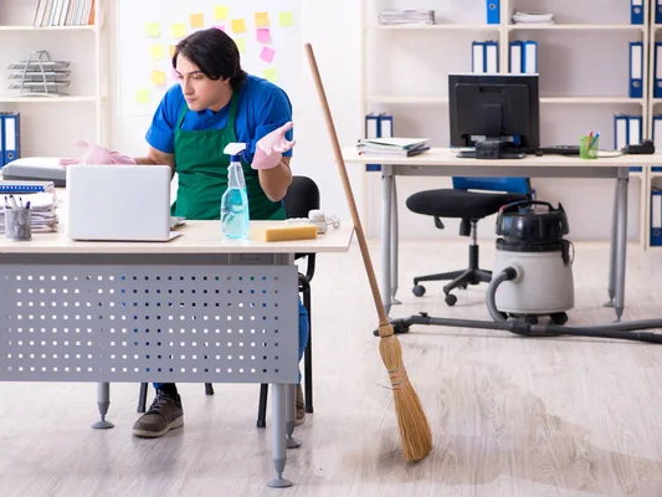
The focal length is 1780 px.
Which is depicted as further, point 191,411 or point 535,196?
point 535,196

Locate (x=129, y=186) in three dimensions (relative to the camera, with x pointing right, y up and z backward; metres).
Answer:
(-0.49, 0.15, -4.29)

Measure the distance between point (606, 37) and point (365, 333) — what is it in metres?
3.76

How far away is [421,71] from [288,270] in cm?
599

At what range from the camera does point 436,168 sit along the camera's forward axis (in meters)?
7.26

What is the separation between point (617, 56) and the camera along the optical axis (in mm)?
10167

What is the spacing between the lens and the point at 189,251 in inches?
169

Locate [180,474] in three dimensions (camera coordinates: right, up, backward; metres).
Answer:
(-0.39, -0.59, -4.61)

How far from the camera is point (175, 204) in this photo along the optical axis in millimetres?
5421

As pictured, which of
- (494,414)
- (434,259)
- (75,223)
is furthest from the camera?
(434,259)

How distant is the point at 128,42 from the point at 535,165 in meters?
3.90

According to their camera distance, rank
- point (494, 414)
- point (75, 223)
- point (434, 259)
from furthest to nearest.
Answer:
point (434, 259)
point (494, 414)
point (75, 223)

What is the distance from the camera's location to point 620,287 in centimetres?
715

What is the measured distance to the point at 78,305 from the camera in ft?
14.9

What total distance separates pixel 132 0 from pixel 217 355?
238 inches

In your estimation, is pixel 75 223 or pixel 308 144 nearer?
pixel 75 223

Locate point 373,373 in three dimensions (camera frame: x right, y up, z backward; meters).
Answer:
(0.15, -0.43, -6.12)

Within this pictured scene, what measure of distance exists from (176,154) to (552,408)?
139cm

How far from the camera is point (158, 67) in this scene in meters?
10.3

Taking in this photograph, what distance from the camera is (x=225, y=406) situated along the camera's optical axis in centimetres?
552

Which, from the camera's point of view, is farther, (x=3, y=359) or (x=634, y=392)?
(x=634, y=392)

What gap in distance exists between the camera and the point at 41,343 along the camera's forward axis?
15.0 ft

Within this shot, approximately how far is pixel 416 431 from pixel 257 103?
3.61ft
